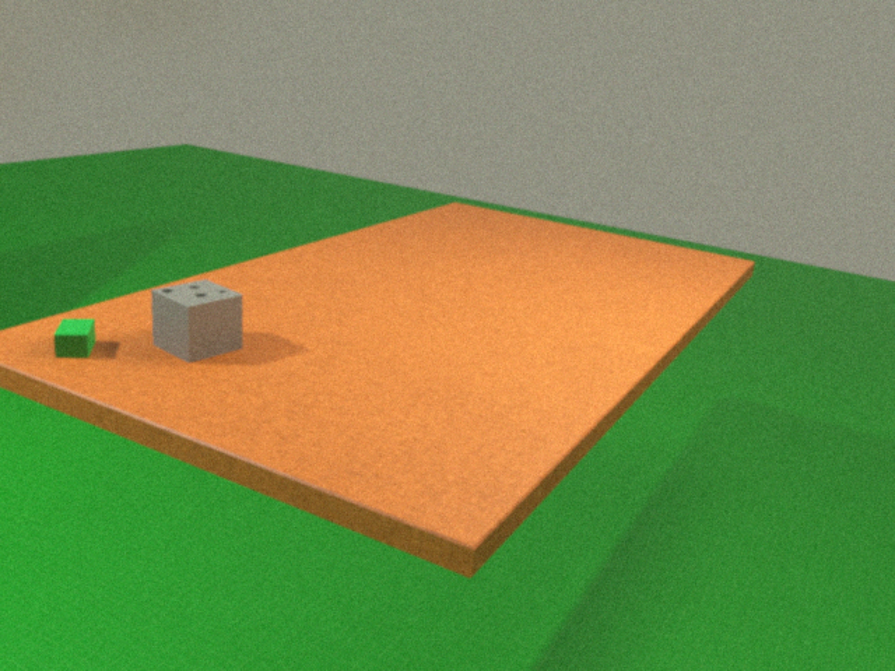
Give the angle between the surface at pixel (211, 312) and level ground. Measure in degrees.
approximately 90°
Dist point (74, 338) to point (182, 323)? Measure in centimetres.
approximately 11.5 centimetres
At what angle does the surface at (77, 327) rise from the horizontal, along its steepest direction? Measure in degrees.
approximately 1°
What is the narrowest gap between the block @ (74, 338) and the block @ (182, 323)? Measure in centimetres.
approximately 6.4 centimetres
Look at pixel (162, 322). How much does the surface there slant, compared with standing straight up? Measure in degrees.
approximately 0°
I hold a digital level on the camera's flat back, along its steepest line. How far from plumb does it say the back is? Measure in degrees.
approximately 20°
